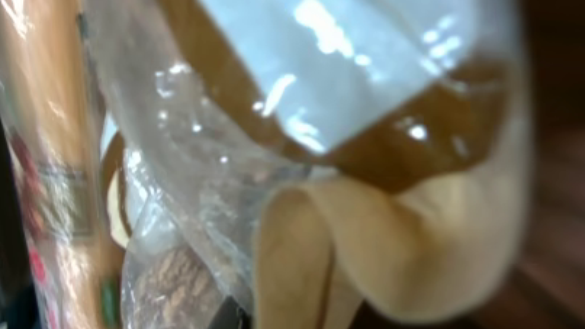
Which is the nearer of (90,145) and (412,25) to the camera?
(412,25)

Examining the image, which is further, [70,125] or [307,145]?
[70,125]

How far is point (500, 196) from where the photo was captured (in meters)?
0.07

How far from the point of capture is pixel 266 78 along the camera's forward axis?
0.306 feet

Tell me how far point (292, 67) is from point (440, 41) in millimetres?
28

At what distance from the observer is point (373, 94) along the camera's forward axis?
8.0 centimetres

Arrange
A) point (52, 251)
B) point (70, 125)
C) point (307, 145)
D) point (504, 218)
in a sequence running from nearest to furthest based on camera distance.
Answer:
point (504, 218), point (307, 145), point (70, 125), point (52, 251)

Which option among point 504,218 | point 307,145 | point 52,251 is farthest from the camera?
point 52,251

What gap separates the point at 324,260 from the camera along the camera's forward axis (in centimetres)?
7.3

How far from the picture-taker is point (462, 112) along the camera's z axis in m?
0.07

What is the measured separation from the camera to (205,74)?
10.3 centimetres

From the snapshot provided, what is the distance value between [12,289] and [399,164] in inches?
20.78

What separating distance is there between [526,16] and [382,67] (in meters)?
0.02

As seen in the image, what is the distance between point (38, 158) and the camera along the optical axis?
174 mm

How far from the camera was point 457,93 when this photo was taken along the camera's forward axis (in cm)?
7.2

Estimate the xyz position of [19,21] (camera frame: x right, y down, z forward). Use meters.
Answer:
(-0.091, -0.048, 0.149)

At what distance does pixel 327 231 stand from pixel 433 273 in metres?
0.02

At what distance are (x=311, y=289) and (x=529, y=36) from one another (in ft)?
0.15

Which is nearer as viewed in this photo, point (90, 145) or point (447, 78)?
point (447, 78)

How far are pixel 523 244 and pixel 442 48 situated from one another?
0.098 ft

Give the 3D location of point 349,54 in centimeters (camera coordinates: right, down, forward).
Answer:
(1.0, -1.9, 8.2)

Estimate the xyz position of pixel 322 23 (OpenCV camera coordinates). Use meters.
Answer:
(0.005, -0.025, 0.084)

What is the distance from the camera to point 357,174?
3.29 inches
